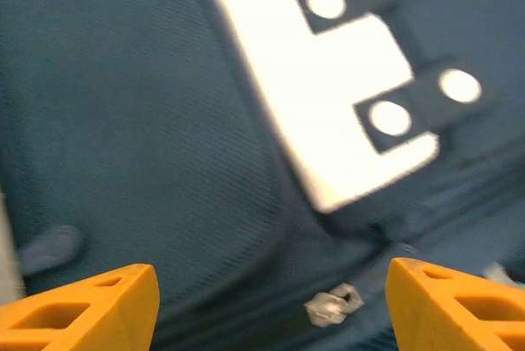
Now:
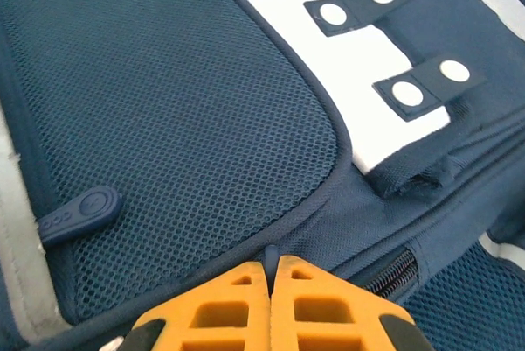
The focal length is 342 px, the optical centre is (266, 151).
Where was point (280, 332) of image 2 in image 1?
on the gripper
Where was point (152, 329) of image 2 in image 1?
on the gripper
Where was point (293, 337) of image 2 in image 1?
on the gripper
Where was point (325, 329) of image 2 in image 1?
on the gripper
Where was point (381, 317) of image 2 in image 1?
on the gripper
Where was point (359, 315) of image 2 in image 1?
on the gripper
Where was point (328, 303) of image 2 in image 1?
on the gripper
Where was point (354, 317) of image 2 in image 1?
on the gripper
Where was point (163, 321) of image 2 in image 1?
on the gripper
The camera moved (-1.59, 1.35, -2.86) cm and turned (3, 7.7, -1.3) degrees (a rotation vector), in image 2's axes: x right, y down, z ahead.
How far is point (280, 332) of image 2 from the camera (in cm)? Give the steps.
Same point in image 1: it moves with the camera, so can't triangulate
Depth ≈ 5.8 cm
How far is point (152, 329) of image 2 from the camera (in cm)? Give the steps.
Same point in image 1: it moves with the camera, so can't triangulate
Depth ≈ 6.0 cm
